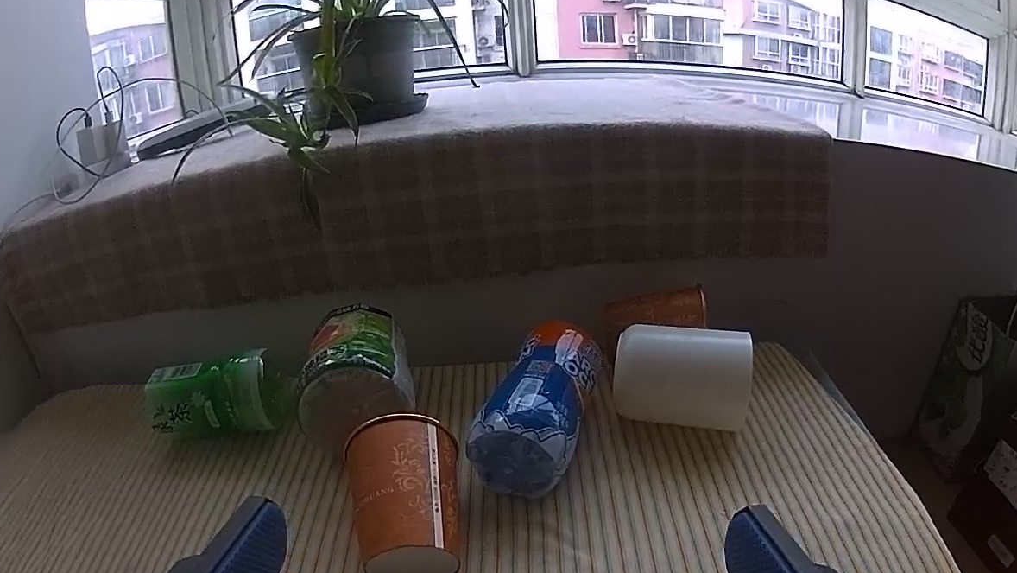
- Left or right: which way does the orange paper cup @ (406, 498) travel to reach the white cup @ (684, 376) in this shot?
= right
- Someone wants to drag the blue bottle @ (537, 416) to the green tea bottle @ (211, 407). Do they drag it right or left in the picture?
= left
- As the camera sees it, how much left or right, up or down, and forward or back does the green can @ (359, 376) need to travel to get to the green tea bottle @ (211, 407)? Give it in centimeters. Count right and down and forward as positive.
= (-13.2, 2.8, 3.1)
